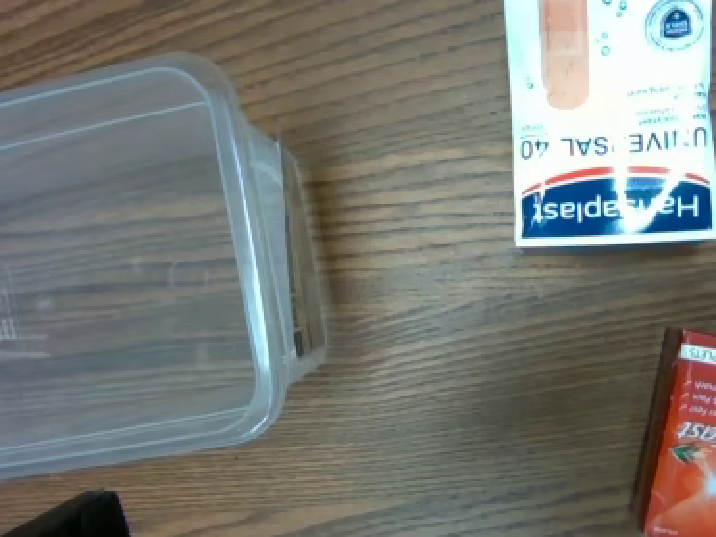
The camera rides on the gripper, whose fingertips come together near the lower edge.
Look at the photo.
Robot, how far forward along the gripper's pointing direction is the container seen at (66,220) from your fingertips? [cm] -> roughly 23.9 cm
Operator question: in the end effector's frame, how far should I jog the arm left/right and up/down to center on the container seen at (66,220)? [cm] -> left by 18.4 cm and down by 2.7 cm
